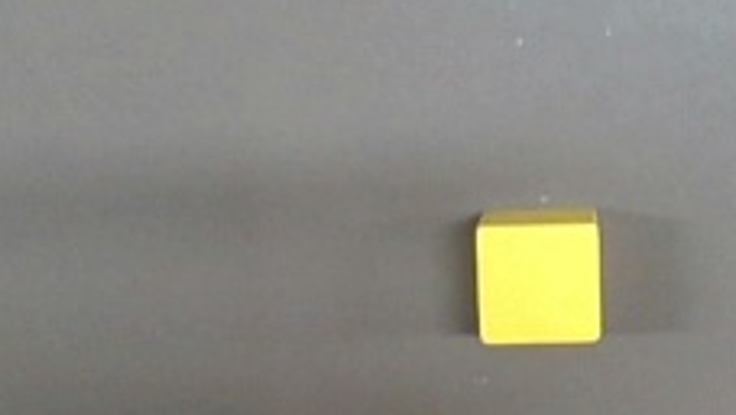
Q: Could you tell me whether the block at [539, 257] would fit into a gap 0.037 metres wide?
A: nope
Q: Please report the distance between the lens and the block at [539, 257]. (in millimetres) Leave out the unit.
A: 515
